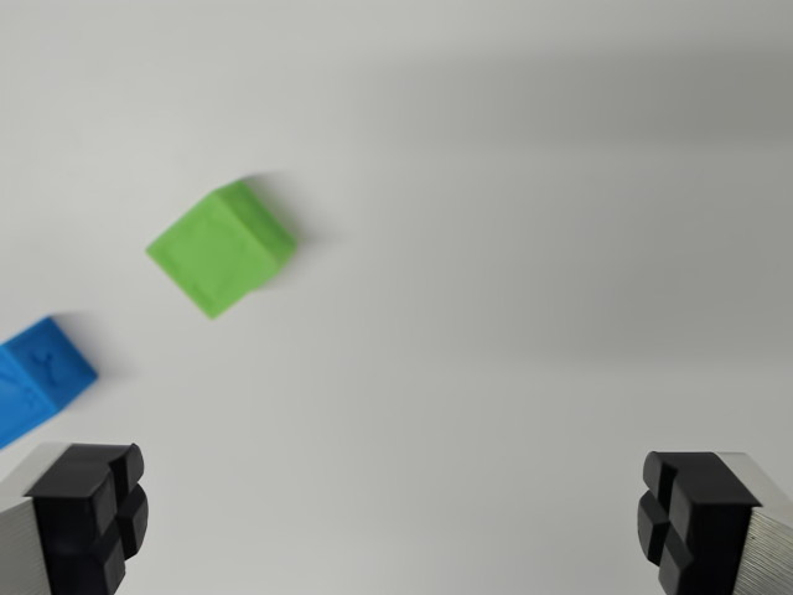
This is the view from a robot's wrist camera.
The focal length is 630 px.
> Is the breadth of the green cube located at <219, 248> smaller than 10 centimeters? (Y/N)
Y
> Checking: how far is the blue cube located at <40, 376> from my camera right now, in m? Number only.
0.387
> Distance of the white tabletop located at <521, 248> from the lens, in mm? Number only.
402
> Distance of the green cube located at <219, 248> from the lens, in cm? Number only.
35.5
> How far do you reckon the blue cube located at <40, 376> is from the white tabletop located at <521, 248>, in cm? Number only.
30.8
